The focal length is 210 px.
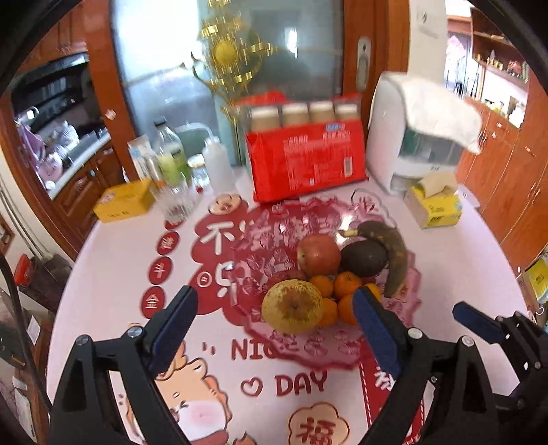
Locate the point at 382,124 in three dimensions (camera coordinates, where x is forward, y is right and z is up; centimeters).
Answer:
(39.3, 25.2, 24.8)

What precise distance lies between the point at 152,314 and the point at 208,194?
0.311 m

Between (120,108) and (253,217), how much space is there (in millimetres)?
504

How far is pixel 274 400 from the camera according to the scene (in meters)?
0.210

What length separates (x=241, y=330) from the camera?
0.281 meters

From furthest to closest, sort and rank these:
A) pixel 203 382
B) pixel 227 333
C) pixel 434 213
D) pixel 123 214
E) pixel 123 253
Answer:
1. pixel 123 214
2. pixel 123 253
3. pixel 434 213
4. pixel 227 333
5. pixel 203 382

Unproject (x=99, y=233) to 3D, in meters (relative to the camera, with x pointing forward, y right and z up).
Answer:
(0.433, -0.476, -0.004)

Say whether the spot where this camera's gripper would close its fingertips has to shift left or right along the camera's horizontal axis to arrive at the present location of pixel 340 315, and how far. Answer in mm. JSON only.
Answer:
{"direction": "right", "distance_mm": 92}

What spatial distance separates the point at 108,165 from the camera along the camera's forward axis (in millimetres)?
1204

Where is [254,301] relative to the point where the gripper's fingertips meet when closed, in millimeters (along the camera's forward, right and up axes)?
(179, -28, -72)

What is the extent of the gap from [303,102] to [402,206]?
332 millimetres

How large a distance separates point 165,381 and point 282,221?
32.0cm

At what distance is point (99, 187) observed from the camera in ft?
3.691

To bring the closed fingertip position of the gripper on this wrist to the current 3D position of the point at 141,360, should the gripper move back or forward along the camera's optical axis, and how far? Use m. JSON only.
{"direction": "back", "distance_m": 0.077}

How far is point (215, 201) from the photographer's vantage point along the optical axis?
0.480m

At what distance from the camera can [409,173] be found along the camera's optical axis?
392 millimetres

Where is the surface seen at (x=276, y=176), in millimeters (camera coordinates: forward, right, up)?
(413, 8, 111)

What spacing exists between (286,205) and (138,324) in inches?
13.03

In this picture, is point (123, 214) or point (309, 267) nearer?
point (309, 267)

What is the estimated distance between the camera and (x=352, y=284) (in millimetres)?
279

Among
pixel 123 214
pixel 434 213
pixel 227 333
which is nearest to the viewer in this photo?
pixel 227 333

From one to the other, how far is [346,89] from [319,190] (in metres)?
0.295

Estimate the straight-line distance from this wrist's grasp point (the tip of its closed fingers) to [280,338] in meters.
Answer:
0.182

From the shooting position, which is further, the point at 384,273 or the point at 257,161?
the point at 257,161

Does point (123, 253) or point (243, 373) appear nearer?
point (243, 373)

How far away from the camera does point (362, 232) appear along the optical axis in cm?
31.6

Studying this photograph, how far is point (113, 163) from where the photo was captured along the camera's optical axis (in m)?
1.264
